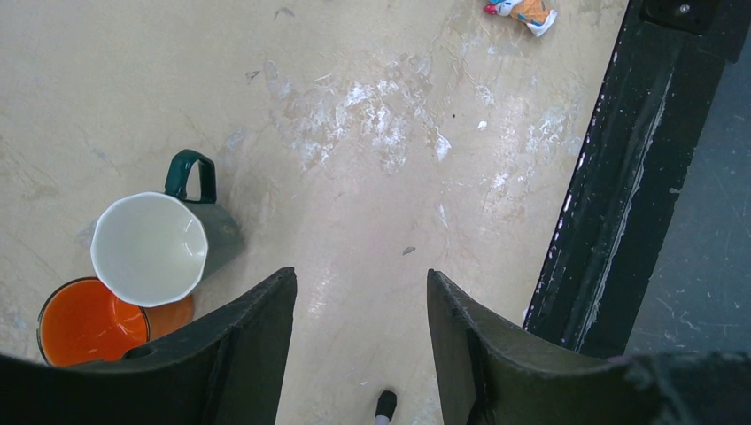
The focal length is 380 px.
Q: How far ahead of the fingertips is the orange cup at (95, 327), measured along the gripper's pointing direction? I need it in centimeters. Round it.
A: roughly 7cm
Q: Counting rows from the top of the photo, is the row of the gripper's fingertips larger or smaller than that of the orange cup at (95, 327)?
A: smaller
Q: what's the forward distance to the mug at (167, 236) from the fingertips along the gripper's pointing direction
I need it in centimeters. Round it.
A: roughly 13cm
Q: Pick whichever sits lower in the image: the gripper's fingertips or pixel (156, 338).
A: pixel (156, 338)
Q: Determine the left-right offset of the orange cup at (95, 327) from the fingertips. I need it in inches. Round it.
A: 10in to the left
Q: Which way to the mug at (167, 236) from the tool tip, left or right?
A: left
